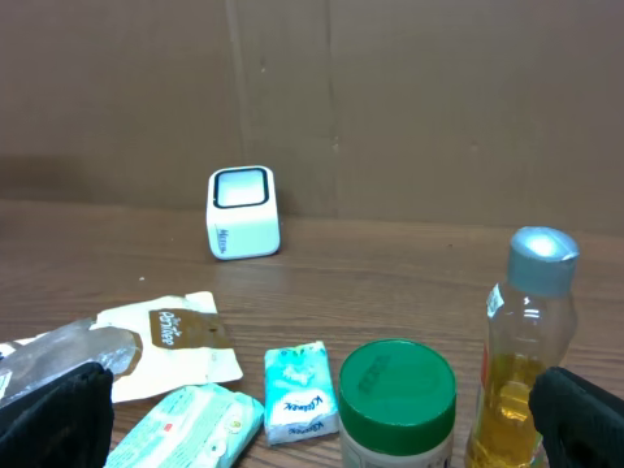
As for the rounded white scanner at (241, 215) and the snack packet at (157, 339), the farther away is the rounded white scanner.
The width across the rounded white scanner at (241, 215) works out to 8.5cm.
